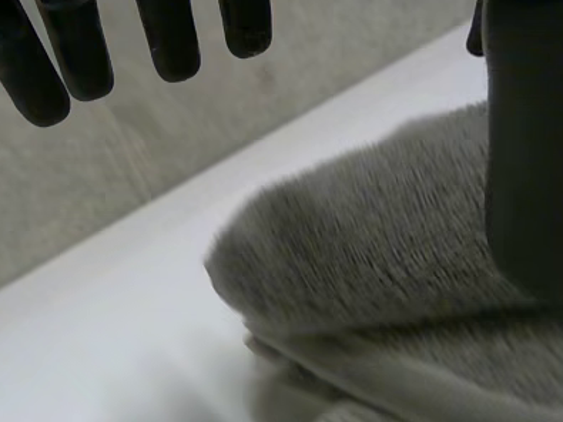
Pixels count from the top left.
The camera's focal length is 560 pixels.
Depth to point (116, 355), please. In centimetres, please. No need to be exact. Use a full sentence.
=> The distance from the camera to point (116, 355) is 36 cm.
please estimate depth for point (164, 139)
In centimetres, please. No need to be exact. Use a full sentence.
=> In this image, the depth of point (164, 139) is roughly 68 cm.
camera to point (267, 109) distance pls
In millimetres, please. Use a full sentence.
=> The estimated depth of point (267, 109) from the camera is 740 mm.
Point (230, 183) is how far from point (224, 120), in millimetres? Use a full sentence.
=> Between point (224, 120) and point (230, 183), the distance is 116 mm.
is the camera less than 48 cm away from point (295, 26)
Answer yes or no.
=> No
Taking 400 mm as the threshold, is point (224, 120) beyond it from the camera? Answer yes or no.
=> Yes
